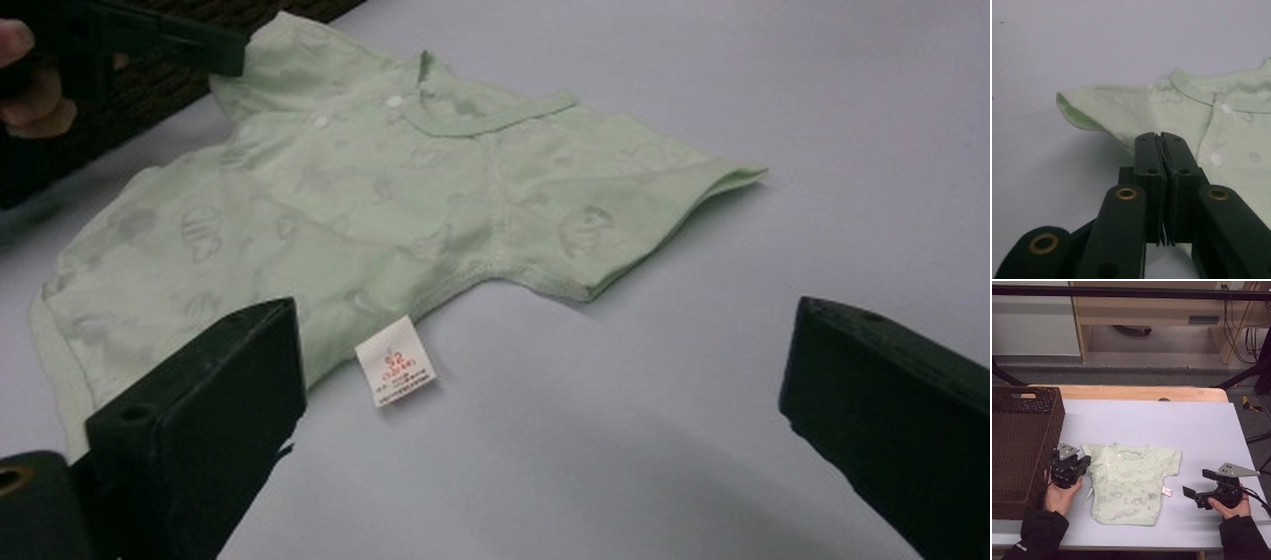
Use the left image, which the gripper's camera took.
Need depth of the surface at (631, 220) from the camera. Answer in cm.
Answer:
18 centimetres
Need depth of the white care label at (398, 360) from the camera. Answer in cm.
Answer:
16 centimetres
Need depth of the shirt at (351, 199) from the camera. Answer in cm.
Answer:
23 centimetres
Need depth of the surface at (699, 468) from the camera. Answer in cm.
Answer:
12 centimetres
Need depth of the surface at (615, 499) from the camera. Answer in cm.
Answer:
12 centimetres
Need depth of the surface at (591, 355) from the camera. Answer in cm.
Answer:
15 centimetres
